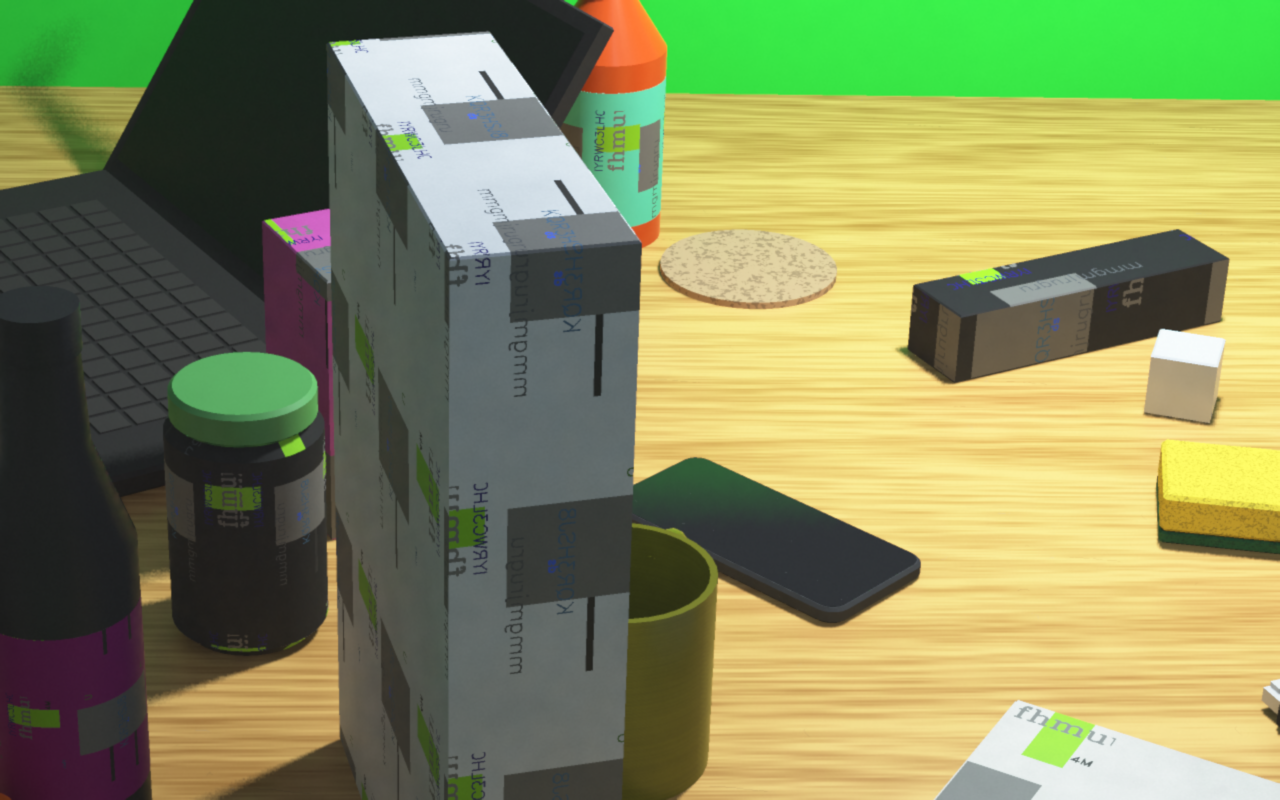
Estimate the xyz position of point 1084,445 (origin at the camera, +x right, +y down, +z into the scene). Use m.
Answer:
(0.220, 0.023, 1.380)

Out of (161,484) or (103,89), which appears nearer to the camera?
(161,484)

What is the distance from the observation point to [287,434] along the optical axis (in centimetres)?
114.0

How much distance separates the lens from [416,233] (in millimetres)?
874

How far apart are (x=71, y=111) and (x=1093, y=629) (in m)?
0.803

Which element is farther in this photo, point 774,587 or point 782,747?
point 774,587

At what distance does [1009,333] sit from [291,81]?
1.351 feet

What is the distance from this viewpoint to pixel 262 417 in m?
1.130

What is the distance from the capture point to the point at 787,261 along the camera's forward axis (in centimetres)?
155.6

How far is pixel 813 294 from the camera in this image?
152.0 centimetres

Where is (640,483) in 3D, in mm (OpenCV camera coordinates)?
(0, 39, 1312)

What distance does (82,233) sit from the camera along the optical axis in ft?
5.041

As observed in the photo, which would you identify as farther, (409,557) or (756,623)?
(756,623)

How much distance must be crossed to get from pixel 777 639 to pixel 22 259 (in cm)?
52.3

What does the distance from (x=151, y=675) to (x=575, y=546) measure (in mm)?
340

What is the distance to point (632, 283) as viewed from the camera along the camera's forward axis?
0.852 metres

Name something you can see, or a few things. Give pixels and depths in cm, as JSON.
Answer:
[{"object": "jar", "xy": [246, 503], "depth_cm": 114.2}, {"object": "cube", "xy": [1184, 376], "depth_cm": 139.7}]

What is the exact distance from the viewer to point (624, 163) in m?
1.545
